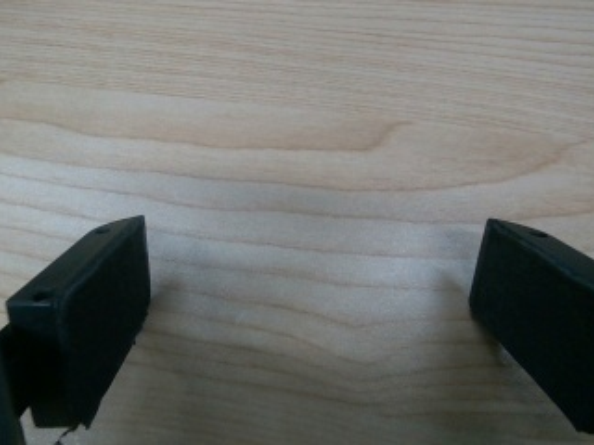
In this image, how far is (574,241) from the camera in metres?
0.114

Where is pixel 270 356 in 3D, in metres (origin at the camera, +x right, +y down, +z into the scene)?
(-0.007, 0.032, 0.095)

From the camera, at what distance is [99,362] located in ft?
0.222

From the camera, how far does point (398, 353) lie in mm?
97

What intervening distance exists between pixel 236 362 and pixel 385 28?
0.417 feet

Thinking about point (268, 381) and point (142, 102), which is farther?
point (142, 102)

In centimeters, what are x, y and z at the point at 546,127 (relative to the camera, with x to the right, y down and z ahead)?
(7.8, -3.0, 13.2)

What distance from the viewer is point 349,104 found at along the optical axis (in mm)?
132

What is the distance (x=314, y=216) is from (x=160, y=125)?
0.188 ft

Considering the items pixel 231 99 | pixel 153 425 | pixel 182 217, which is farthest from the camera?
pixel 231 99

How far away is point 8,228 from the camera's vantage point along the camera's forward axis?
4.17 inches

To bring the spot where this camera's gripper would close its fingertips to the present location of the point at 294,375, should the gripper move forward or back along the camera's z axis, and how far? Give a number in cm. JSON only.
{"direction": "back", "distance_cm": 1.9}

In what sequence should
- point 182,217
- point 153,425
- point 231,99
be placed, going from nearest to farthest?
point 153,425, point 182,217, point 231,99

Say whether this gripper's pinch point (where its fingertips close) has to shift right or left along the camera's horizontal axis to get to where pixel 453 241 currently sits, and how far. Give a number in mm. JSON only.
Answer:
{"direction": "right", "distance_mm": 41}

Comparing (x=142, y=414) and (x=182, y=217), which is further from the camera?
(x=182, y=217)

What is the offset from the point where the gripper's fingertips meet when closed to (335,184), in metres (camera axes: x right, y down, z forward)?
(0.010, -0.017, 0.005)

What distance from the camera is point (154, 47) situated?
14.1 centimetres

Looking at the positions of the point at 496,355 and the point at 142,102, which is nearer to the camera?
the point at 496,355

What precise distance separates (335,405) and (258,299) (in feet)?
0.098

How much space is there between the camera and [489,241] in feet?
0.283

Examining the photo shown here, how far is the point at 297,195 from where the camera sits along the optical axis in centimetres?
11.5

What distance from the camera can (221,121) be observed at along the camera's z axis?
0.127 metres

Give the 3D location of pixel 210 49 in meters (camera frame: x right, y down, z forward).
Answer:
(-0.031, -0.062, 0.141)

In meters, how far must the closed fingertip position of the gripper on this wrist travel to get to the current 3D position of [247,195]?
0.021

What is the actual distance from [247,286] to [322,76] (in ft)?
0.254

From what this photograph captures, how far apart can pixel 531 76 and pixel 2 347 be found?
165 mm
